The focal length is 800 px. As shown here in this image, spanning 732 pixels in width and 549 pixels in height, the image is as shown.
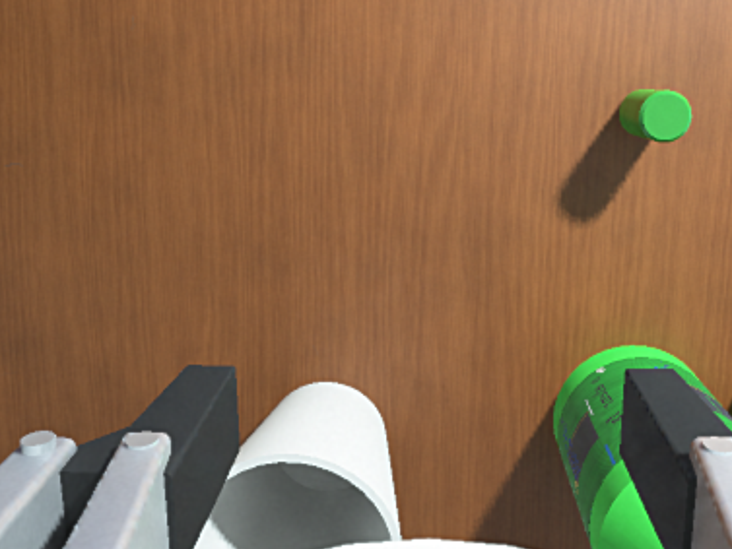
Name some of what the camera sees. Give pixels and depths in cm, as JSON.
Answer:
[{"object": "cup", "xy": [296, 493], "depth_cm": 37.2}, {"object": "cylinder", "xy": [655, 115], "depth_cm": 29.4}]

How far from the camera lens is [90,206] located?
0.360 metres

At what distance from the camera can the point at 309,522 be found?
358 millimetres

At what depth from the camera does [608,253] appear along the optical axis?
34.5 centimetres

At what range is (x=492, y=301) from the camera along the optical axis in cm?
35.4

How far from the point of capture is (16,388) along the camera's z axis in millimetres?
384

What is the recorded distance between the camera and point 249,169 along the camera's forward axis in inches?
13.76

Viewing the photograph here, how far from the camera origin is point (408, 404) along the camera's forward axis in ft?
1.212

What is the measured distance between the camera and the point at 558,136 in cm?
33.4
